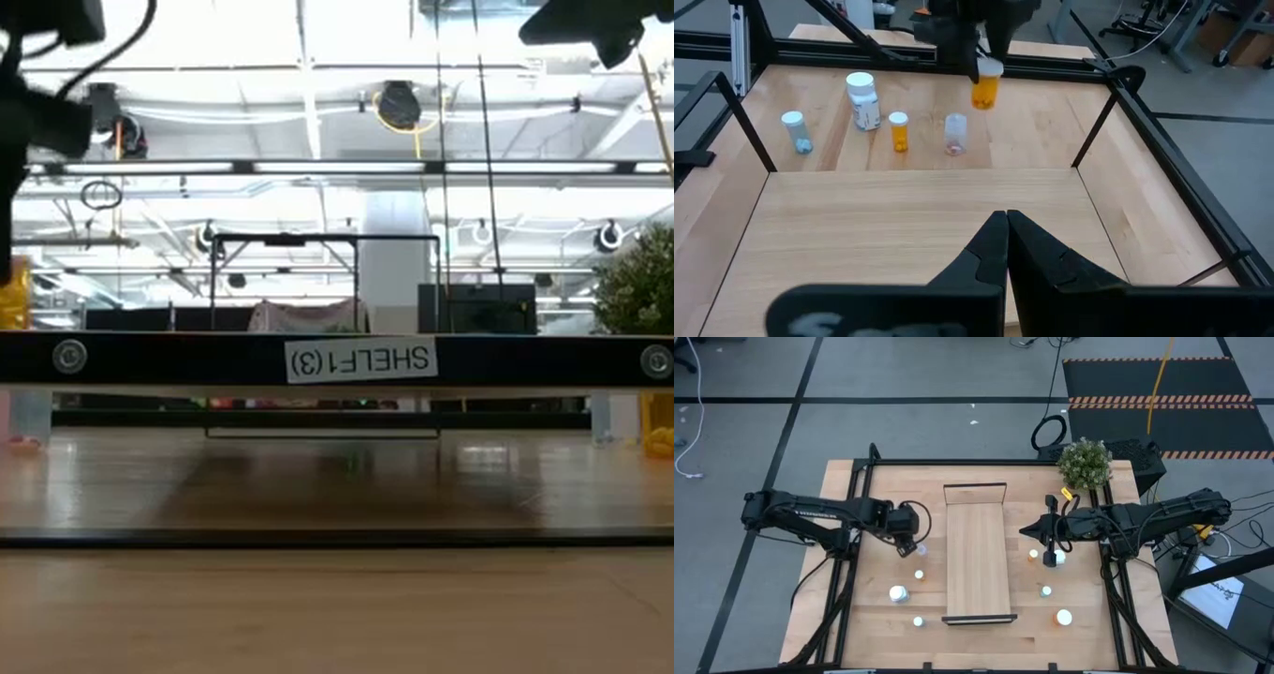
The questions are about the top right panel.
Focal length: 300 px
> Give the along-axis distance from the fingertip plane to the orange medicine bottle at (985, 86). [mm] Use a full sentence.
To be level with the orange medicine bottle at (985, 86), the gripper must still advance 372 millimeters.
